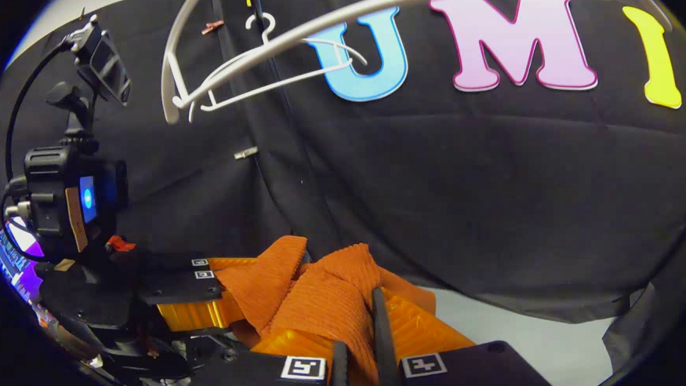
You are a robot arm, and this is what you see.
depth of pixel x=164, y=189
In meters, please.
0.872 m
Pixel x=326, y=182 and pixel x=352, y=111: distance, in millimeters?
368 mm
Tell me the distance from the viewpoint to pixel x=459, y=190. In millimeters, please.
656 mm
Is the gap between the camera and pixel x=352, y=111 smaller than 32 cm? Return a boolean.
False
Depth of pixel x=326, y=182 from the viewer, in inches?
38.8 in
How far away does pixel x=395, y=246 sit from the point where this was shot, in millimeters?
960 mm
